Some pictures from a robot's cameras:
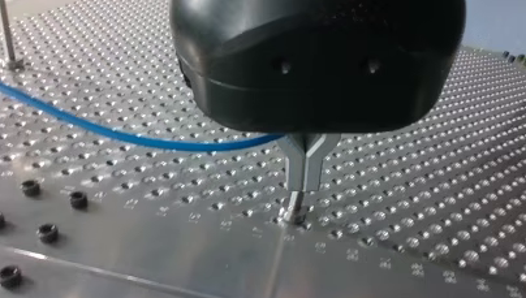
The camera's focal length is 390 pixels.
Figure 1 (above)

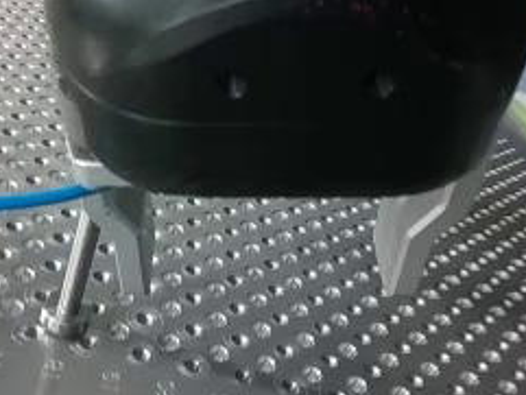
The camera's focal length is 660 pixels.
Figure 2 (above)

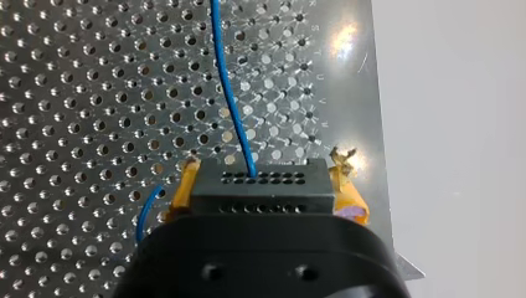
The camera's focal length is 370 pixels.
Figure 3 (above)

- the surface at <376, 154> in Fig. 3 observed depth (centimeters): 33.9
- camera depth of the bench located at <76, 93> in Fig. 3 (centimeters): 30.5
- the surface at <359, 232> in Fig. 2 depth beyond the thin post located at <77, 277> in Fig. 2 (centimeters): 15.3
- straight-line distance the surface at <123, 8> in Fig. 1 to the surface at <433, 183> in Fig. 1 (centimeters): 49.5
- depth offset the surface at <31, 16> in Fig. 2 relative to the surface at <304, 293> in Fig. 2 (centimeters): 17.8
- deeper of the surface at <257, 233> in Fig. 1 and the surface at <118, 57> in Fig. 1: surface at <118, 57> in Fig. 1
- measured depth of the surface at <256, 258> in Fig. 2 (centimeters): 32.5
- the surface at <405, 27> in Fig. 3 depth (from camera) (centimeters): 34.2
